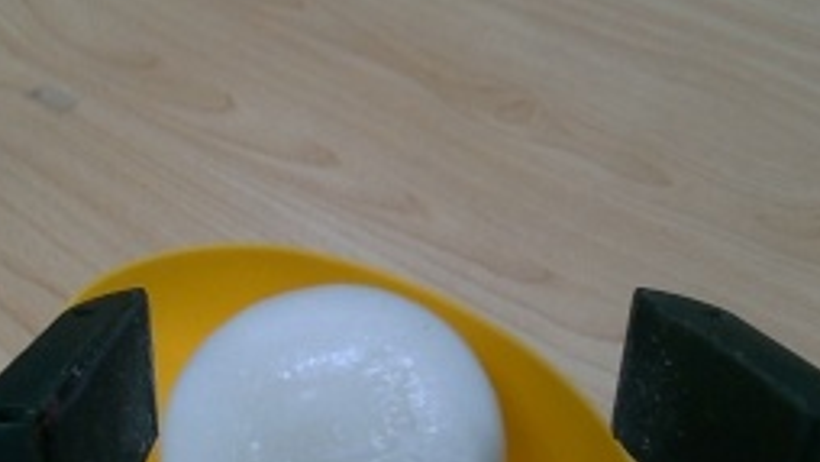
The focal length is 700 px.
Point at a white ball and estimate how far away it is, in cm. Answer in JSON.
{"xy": [337, 437], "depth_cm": 12.5}
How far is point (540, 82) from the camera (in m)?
0.262
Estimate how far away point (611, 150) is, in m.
0.242
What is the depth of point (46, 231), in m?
0.236
